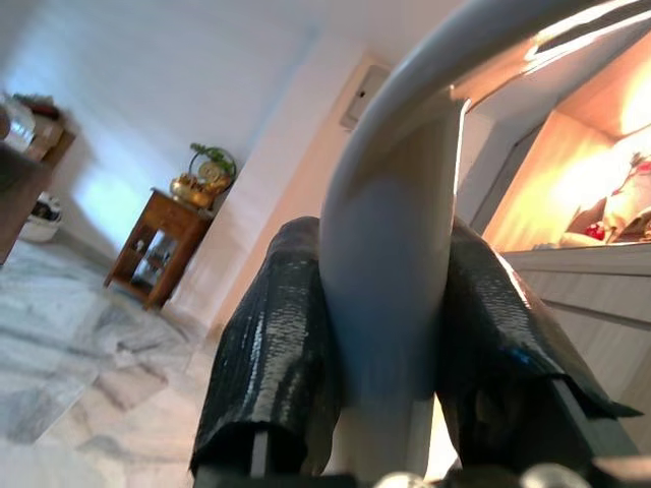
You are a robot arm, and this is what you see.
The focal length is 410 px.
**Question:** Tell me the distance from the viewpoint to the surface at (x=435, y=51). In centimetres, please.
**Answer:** 7.2 centimetres.

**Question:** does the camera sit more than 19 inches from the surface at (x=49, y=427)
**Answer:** Yes.

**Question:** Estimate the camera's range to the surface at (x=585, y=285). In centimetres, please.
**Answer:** 85.5 centimetres.

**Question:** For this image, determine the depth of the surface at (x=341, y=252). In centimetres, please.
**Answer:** 6.2 centimetres.

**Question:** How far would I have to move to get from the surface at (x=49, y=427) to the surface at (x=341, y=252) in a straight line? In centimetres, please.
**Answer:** 146.5 centimetres.

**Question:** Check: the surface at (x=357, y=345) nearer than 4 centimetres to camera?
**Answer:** No.

